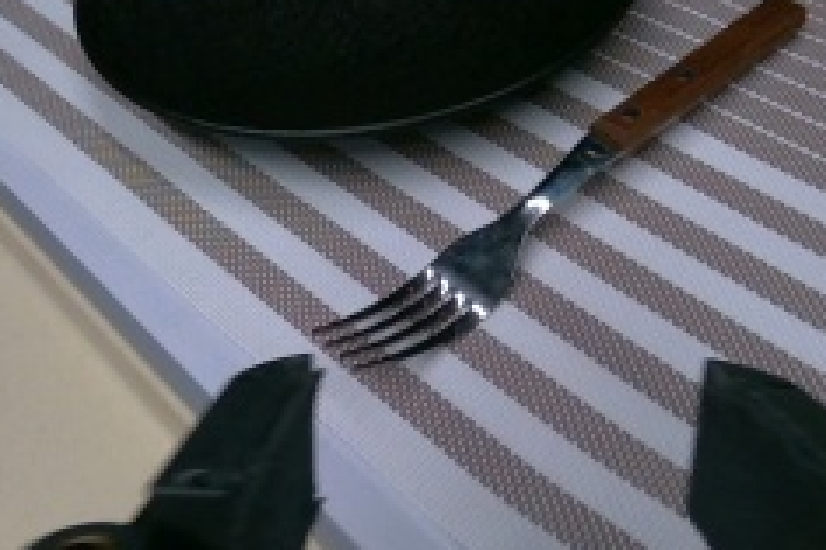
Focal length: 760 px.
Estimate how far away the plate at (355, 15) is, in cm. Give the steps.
True size ≈ 17.8 cm
Edge pixels: (78, 35), (607, 35)
Size in the image = 607 - 78 = 529 px
Depth = focal length · true size / size in the image = 760 · 17.8 / 529 = 25.6 cm
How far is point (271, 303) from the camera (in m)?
0.220
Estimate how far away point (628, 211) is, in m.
0.228
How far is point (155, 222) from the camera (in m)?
0.242
